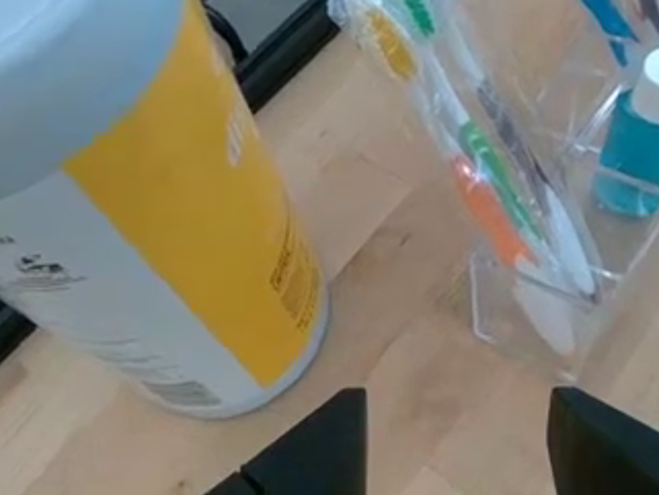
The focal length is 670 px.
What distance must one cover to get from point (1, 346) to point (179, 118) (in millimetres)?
232

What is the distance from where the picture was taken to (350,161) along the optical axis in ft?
1.229

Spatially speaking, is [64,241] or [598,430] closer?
[598,430]

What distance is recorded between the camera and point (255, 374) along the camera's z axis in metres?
0.284

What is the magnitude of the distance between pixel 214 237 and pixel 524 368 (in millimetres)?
160

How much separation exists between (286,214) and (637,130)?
14.8 centimetres

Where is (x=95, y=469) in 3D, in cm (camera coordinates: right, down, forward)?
(-10.9, 10.4, 31.5)

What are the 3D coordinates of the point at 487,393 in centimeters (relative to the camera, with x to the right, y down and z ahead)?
(7.2, 6.6, 29.3)

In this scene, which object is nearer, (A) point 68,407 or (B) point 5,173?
(B) point 5,173

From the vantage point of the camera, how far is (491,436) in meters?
0.283

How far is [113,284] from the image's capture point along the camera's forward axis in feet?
0.654

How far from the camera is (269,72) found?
40.2cm

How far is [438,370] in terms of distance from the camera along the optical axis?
0.997 ft

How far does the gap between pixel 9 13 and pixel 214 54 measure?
0.064 metres

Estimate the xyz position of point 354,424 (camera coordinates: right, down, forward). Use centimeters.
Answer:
(0.4, 2.4, 9.0)

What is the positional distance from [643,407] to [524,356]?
0.056 m

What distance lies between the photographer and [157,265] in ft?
0.662

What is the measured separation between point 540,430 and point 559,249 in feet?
0.271

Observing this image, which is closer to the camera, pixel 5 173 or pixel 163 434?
pixel 5 173

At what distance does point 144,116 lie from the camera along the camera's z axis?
0.553 ft

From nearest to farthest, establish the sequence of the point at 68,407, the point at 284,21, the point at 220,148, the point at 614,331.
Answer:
the point at 220,148, the point at 614,331, the point at 68,407, the point at 284,21

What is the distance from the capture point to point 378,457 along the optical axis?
29.0 centimetres

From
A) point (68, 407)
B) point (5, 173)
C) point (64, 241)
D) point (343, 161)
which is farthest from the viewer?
point (343, 161)
